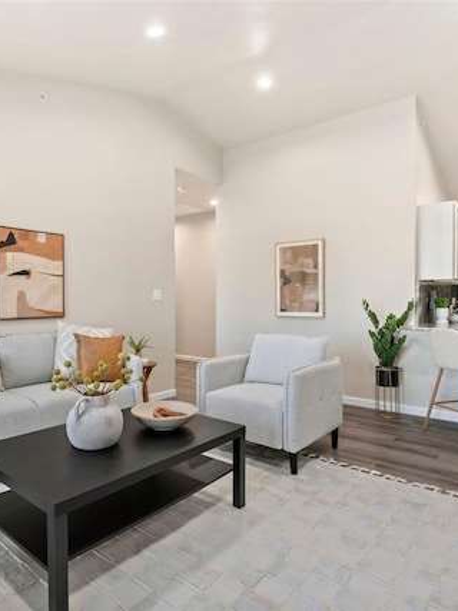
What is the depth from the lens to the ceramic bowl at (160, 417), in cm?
222.5
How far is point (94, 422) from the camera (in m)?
1.969
